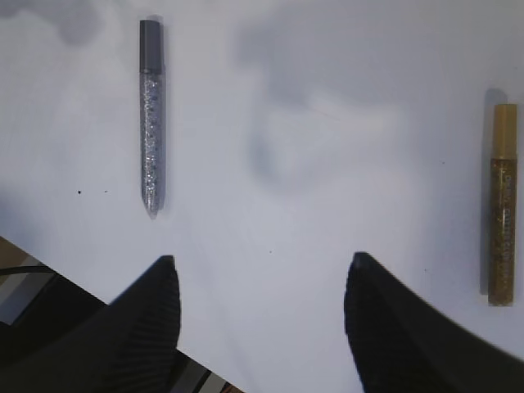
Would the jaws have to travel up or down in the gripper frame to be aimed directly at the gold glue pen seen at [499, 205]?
Down.
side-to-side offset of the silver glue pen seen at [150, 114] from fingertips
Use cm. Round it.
Left: 7 centimeters.
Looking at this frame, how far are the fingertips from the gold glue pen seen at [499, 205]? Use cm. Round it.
Approx. 19 centimeters.
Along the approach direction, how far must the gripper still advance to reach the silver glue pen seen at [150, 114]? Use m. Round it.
Approx. 0.16 meters.
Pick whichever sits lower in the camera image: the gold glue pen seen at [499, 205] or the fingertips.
The fingertips.
